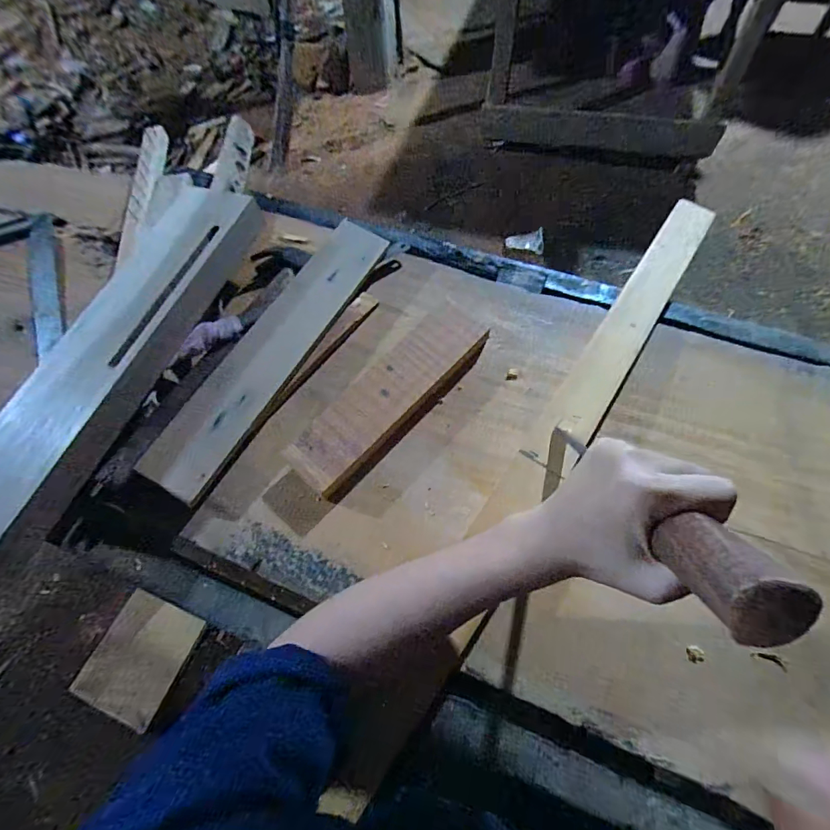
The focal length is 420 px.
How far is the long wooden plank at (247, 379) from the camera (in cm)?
46.2
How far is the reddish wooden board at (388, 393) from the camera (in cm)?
44.2
